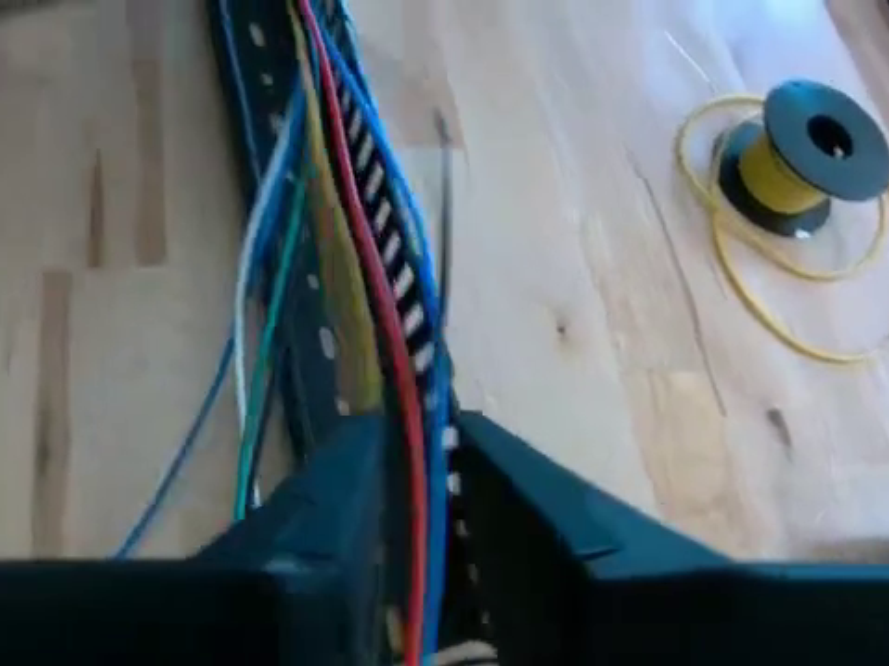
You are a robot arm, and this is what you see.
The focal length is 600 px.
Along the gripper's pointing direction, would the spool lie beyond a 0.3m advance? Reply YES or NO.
NO

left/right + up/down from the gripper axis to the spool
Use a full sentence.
Centering the claw on the spool means moving it 0.189m right and 0.037m up.

